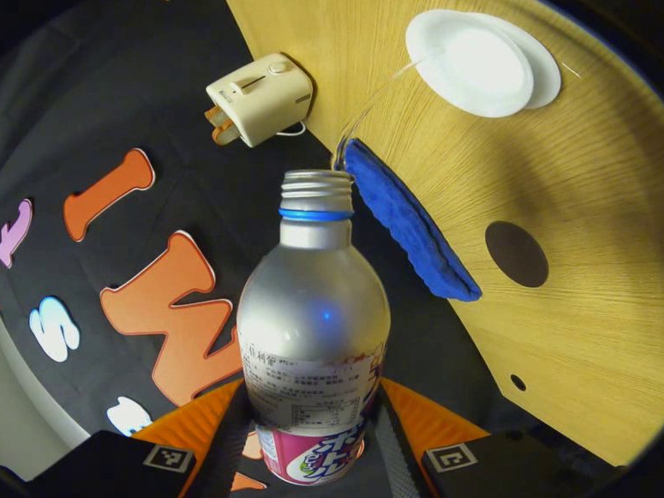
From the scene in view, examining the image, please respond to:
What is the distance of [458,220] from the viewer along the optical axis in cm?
35.7

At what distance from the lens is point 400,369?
0.51m

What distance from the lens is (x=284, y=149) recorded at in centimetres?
59.1

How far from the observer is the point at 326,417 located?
9.1 cm

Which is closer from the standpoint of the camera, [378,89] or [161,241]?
[378,89]

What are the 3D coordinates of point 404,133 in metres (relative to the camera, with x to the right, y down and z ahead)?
(0.096, -0.170, 0.318)

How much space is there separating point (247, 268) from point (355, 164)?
302mm

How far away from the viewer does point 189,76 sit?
0.48 metres

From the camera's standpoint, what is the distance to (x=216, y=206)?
0.53 m

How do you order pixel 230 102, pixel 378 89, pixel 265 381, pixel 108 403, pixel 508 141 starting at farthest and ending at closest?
pixel 108 403 → pixel 230 102 → pixel 378 89 → pixel 508 141 → pixel 265 381

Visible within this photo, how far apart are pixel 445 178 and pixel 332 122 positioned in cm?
27.0

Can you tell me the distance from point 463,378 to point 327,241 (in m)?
0.63

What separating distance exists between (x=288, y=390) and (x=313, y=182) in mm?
87

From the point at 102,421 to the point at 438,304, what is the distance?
104.8 centimetres

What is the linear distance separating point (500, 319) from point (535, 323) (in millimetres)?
94

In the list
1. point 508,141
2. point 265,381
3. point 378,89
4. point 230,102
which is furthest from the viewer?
point 230,102

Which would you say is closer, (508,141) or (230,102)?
(508,141)

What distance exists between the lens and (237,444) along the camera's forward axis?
8.9cm

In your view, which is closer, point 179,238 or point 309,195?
point 309,195

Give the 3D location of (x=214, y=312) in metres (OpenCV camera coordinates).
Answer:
(-0.229, 0.139, 0.488)

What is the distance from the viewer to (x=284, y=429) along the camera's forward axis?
93mm

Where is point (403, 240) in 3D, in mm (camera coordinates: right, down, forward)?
(141, -21, 528)

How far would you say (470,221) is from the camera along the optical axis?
32.9 centimetres
